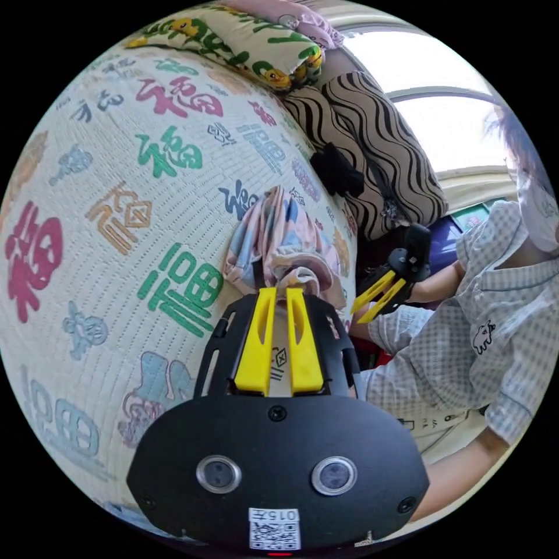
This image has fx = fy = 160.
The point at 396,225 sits 1.022 m from the camera.
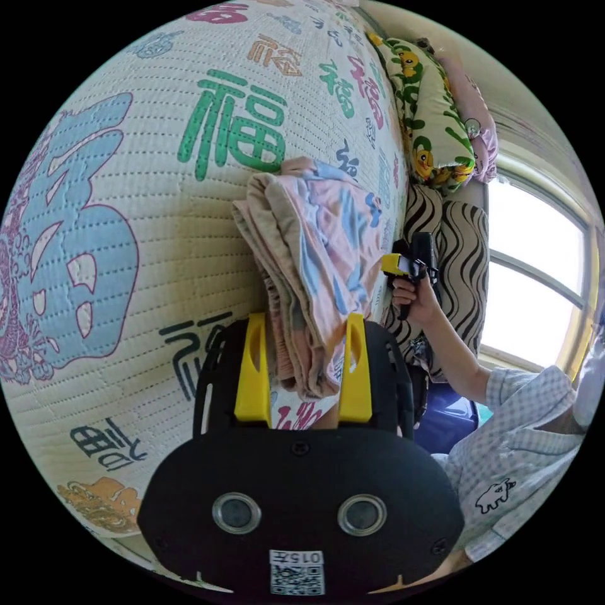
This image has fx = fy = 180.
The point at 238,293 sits 0.144 m from the camera.
